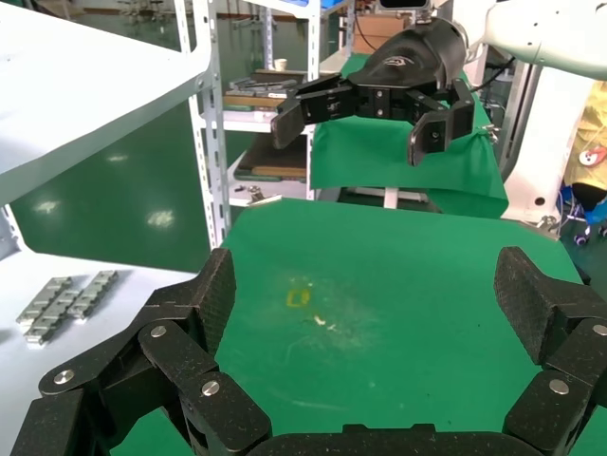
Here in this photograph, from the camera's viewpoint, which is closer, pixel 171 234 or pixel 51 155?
pixel 51 155

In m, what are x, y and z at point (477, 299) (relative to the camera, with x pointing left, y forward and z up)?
(-0.259, 0.593, -0.106)

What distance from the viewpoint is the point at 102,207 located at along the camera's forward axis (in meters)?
2.322

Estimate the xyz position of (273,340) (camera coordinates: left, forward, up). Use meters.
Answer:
(0.037, 0.524, -0.142)

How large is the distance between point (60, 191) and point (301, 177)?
1559mm

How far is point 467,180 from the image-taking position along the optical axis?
129.0cm

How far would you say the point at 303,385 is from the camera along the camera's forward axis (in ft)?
1.541

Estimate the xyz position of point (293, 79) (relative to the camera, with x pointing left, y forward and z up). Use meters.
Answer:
(0.041, 1.858, 0.664)

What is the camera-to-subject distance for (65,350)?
0.656 m

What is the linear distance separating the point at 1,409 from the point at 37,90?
1.378 ft

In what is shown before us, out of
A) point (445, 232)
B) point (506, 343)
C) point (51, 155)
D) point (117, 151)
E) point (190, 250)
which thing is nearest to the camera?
point (51, 155)

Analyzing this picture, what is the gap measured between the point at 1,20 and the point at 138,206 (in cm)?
194.6

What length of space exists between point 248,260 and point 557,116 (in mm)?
1534

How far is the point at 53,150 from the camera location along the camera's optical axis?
1.089ft

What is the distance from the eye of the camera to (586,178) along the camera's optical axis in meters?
1.816

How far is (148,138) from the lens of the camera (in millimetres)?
3154

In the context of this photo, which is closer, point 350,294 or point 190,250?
point 350,294

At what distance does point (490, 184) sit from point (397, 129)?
33.9 centimetres

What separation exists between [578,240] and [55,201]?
2.885m

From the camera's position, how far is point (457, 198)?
133.5cm

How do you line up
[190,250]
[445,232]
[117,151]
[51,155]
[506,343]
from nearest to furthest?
1. [51,155]
2. [506,343]
3. [445,232]
4. [190,250]
5. [117,151]

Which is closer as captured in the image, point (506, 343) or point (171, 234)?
point (506, 343)

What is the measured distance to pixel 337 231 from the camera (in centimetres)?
74.1
